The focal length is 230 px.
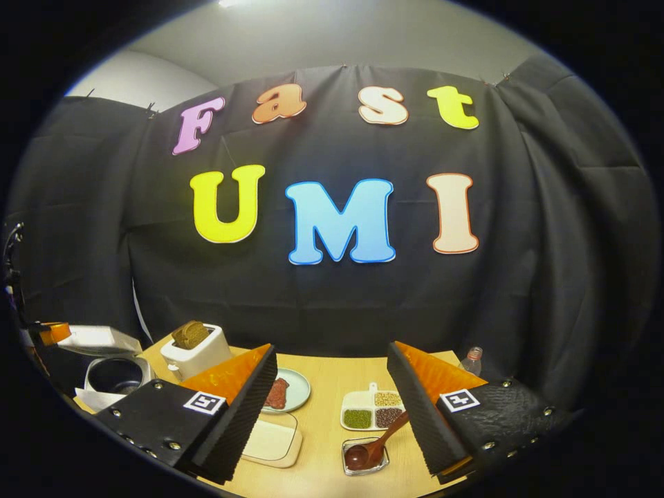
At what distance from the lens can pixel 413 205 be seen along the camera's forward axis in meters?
0.67

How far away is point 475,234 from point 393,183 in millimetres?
347

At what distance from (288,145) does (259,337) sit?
0.80 m

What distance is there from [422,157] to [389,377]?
2.670 ft

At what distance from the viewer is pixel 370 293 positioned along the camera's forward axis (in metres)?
0.68

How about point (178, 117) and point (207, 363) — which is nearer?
point (207, 363)

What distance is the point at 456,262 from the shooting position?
2.145 ft

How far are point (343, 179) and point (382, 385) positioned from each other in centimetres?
71.9

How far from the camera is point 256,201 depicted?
0.70 metres

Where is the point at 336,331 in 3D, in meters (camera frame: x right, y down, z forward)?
(0.016, 0.315, 0.698)

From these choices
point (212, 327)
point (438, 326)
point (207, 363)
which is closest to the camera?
point (207, 363)

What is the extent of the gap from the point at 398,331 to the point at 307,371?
333mm

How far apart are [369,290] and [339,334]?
0.20 metres

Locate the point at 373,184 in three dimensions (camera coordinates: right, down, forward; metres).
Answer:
(0.133, -0.237, 0.677)

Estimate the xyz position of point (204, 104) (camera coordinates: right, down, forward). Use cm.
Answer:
(-55.4, -72.3, 64.1)

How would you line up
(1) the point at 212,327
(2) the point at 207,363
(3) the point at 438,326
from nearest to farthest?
(2) the point at 207,363
(1) the point at 212,327
(3) the point at 438,326

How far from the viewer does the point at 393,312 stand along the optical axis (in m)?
0.68

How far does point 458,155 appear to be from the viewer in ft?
2.15

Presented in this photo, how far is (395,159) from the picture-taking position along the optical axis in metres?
0.68

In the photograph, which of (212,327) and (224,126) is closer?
(212,327)

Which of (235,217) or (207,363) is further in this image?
(235,217)

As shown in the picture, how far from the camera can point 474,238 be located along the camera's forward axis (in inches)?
25.40

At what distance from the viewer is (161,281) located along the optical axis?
71.7 cm
